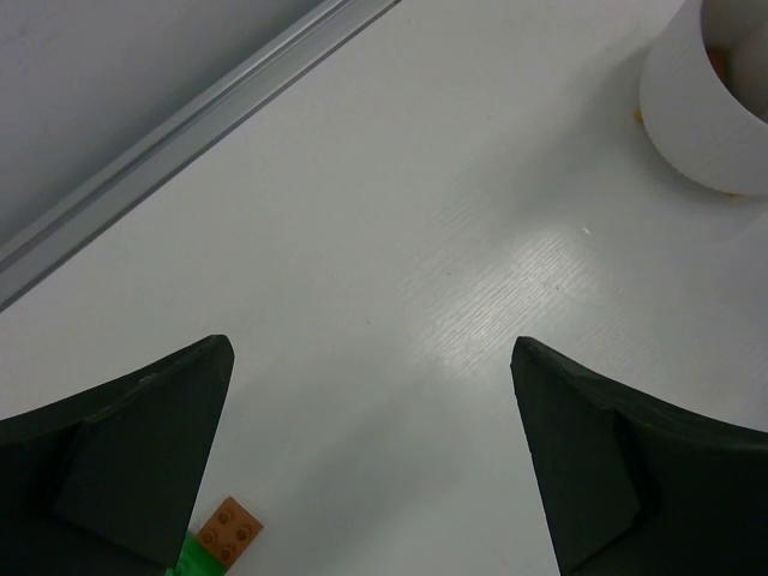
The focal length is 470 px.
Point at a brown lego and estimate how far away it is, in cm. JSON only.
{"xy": [231, 531], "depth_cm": 30.9}
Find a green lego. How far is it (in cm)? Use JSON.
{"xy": [193, 557], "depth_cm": 29.3}
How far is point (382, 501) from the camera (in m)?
0.32
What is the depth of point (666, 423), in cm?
7.8
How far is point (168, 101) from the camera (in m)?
0.38
